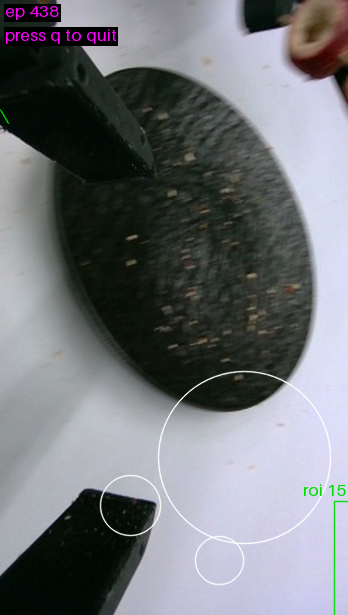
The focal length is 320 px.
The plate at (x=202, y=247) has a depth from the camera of 20.4 cm.
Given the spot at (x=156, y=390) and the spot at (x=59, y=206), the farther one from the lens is the spot at (x=156, y=390).
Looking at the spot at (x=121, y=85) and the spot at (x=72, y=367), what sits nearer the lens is the spot at (x=72, y=367).
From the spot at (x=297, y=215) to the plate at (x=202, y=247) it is 10.8 cm.
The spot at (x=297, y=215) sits 26.1 cm from the camera.
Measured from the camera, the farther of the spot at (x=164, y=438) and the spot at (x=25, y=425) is the spot at (x=164, y=438).
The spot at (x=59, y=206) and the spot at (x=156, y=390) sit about 10.5 cm from each other.
